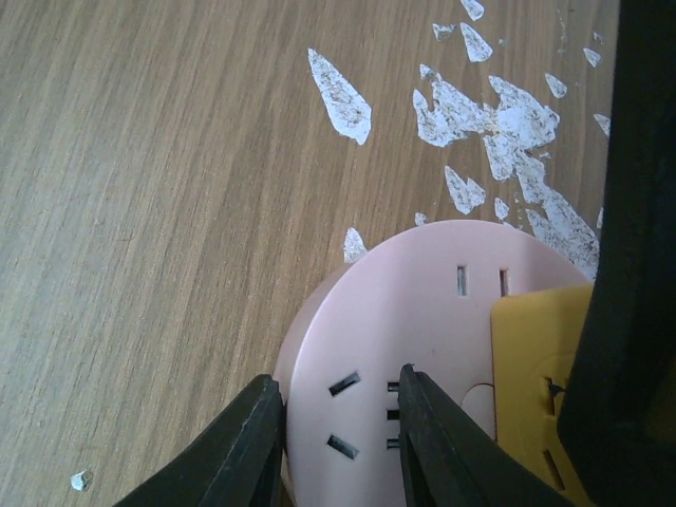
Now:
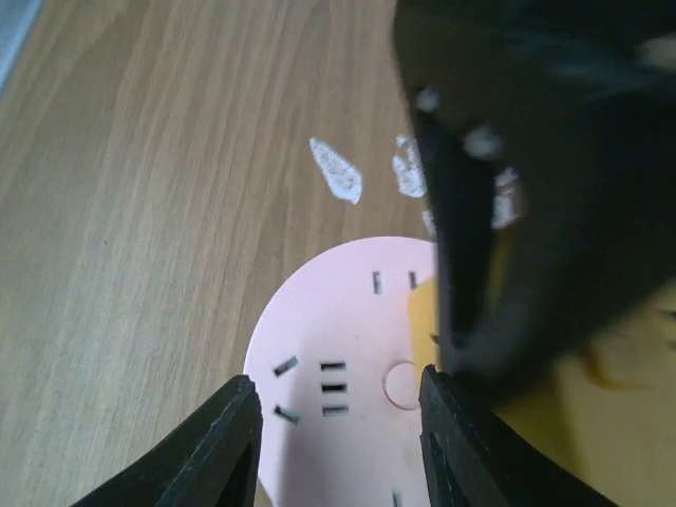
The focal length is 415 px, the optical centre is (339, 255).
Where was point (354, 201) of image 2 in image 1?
[360, 140]
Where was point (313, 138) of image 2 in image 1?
[312, 48]
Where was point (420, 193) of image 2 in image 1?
[444, 142]
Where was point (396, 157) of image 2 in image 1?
[417, 91]
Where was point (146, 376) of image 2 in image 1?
[50, 356]
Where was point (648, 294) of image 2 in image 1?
on the gripper
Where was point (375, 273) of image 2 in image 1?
moved
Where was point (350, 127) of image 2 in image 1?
[362, 41]
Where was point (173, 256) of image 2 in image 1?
[103, 186]
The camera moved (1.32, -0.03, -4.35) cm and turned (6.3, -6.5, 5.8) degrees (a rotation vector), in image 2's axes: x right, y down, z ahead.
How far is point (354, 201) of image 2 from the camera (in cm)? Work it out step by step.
Match in image 1: (360, 140)
Lens distortion: small
Without the rotation = (360, 140) rotated by (-6.3, 6.5, -5.8) degrees = (397, 183)
Shift in x = 397 - 354 = 43 px
Pixels from centre = 397 - 339 = 58 px
Depth = (focal length × move right - pixels from centre × move ahead) / shift = (415 × 1.32 - 58 × (-4.35)) / 43 = (547.8 - (-252.3)) / 43 = 800.1 / 43 = 18.6 cm
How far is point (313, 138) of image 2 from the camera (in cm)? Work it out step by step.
Match in image 1: (312, 48)
Lens distortion: small
Without the rotation = (312, 48) rotated by (-6.3, 6.5, -5.8) degrees = (342, 104)
Shift in y = 104 - 138 = -34 px
Pixels from centre = 104 - 255 = -151 px
Depth = (focal length × move down - pixels from centre × move ahead) / shift = (415 × (-0.03) - (-151) × (-4.35)) / (-34) = (-12.45 - 656.85) / (-34) = -669.3 / (-34) = 19.7 cm
